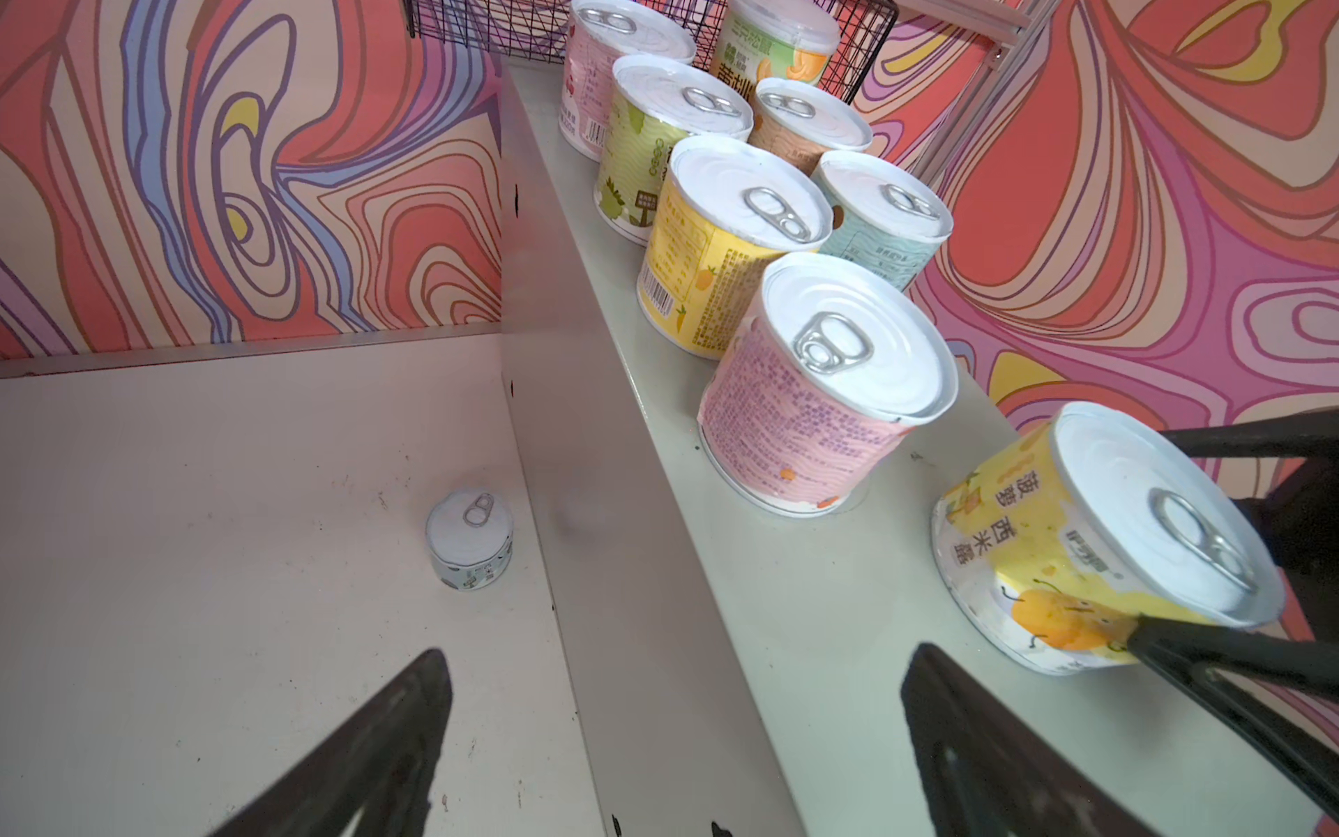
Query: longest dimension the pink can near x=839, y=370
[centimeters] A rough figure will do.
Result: 10 centimeters
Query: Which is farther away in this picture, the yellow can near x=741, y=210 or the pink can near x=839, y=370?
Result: the yellow can
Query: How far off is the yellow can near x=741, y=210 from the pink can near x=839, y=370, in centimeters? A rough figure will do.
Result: 8 centimeters
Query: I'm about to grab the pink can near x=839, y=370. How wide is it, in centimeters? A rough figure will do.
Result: 6 centimeters
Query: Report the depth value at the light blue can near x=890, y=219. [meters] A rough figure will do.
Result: 0.23 meters
